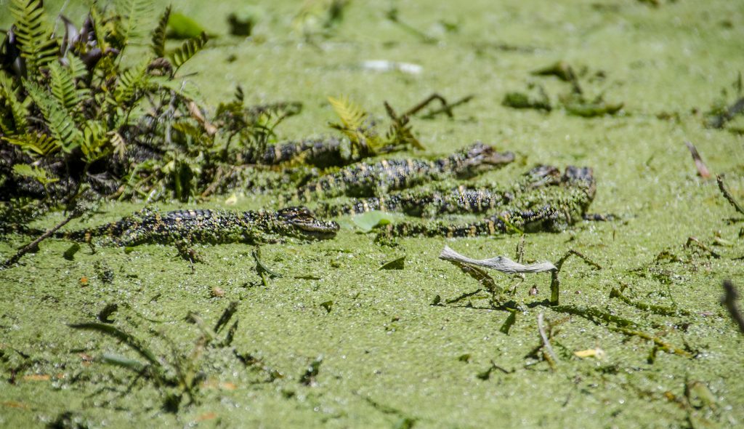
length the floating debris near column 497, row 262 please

8.3 cm

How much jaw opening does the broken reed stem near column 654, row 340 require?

0.4 cm

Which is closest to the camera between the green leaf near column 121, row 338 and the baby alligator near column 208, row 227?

the green leaf

